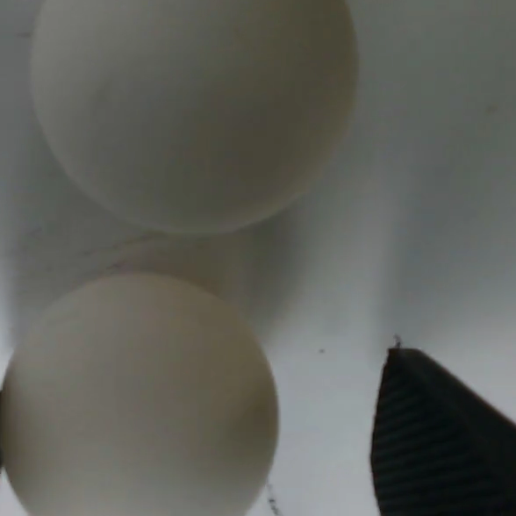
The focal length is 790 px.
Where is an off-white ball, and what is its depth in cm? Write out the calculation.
Pixel: (138, 402)
Opposite edges: (2, 394), (275, 394)
Span in pixels = 275 − 2 = 273 px
Actual span ≈ 3.8 cm
Distance from the camera = focal length × actual span / span in pixels = 790 × 3.8 / 273 = 11.0 cm
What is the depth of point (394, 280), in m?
0.129
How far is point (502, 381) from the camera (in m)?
0.134
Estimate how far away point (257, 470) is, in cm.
10.7
